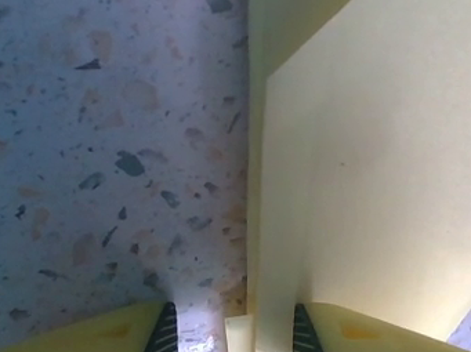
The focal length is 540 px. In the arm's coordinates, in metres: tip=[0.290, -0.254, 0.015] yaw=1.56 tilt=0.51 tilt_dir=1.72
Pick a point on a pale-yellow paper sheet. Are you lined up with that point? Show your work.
Pale-yellow paper sheet: at (444, 47)
Spot straight below the gripper: (220, 307)
Offset right in the image ≈ 0.047 m
Offset up in the image ≈ 0.043 m
Image right, in the arm's axes = (cos(yaw), sin(yaw)) = (cos(1.56), sin(1.56)) = (0.011, 1.000)
Image up, in the arm's axes = (-sin(yaw), cos(yaw)) = (-1.000, 0.011)
Move = offset right × image right + offset up × image up = 0.047 × (0.011, 1.000) + 0.043 × (-1.000, 0.011) = (-0.042, 0.047) m
Goal = tip + move = (0.290, -0.254) + (-0.042, 0.047) = (0.248, -0.207) m
Length of the move = √((-0.042)² + 0.047²) = 0.063 m
Lined up (within 0.02 m)? 0.063 ≥ 0.02, so no
